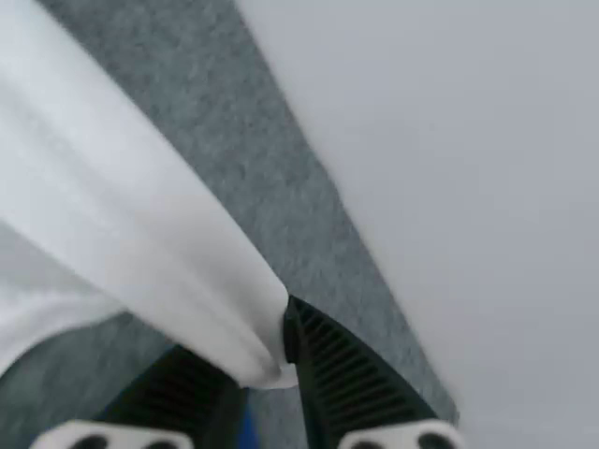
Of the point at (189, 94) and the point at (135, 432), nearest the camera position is the point at (135, 432).
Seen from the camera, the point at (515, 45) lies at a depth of 0.299 meters.
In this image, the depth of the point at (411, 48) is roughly 0.338 meters.
